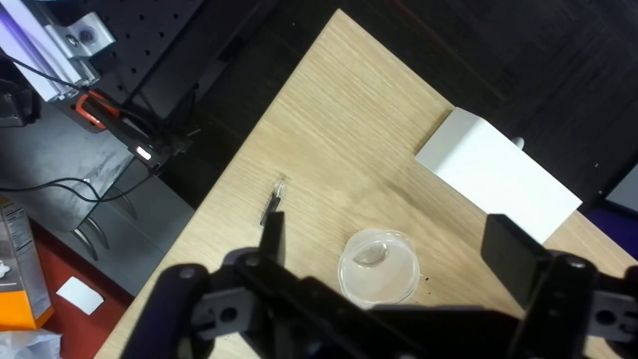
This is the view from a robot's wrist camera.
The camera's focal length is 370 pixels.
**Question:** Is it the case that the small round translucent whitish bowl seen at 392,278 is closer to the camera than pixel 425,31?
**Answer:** yes

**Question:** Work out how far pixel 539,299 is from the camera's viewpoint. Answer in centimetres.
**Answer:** 9.0 cm

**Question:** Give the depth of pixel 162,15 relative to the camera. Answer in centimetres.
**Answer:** 38.5 cm

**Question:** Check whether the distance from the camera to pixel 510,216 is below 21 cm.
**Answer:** no

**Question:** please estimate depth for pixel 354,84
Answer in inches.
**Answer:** 16.6 in

